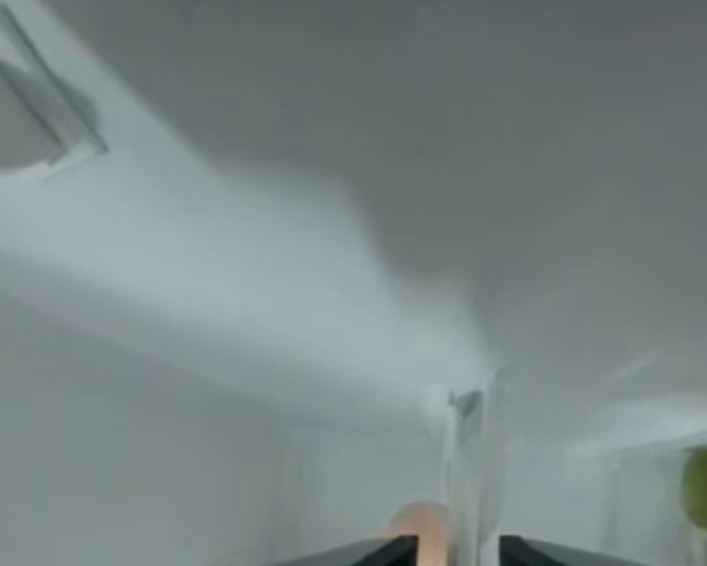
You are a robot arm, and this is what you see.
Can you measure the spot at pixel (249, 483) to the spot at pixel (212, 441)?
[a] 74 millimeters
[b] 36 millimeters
[a]
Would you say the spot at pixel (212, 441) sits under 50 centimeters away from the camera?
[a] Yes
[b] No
[a]
